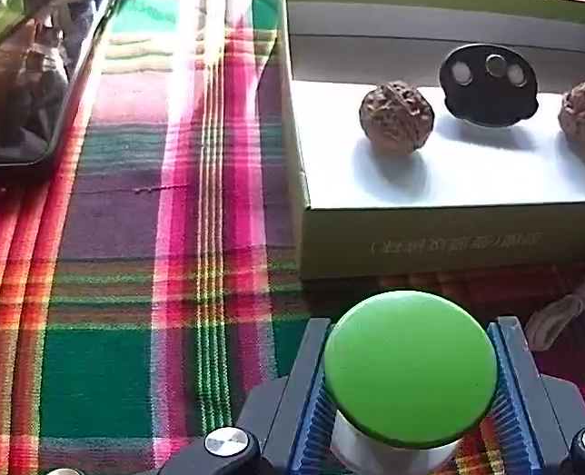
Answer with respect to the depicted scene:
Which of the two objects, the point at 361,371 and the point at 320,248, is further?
the point at 320,248

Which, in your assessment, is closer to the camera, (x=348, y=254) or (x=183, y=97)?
(x=348, y=254)

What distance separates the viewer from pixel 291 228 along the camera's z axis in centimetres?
19.8

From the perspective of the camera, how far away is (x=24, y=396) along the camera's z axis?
157 mm

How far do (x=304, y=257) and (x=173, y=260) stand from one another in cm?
4.8

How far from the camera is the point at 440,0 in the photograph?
0.839ft

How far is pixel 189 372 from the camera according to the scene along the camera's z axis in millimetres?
166

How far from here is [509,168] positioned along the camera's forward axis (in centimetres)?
22.0

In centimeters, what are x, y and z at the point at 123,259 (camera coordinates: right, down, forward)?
(-5.9, 0.8, 18.9)

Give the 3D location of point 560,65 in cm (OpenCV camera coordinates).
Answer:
(14.3, -9.4, 26.9)

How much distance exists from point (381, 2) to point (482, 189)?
0.11 meters

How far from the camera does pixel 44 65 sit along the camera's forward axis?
0.24m

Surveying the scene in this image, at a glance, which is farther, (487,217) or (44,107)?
(44,107)

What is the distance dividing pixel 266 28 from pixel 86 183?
0.417ft

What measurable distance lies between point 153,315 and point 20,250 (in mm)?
60

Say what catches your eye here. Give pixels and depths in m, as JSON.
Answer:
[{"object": "shallow box", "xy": [503, 229], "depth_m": 0.169}, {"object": "phone", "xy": [18, 82], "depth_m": 0.237}, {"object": "green dome cap", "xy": [410, 370], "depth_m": 0.101}]

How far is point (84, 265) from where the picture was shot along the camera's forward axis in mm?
187

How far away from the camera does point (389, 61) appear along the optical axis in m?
0.26
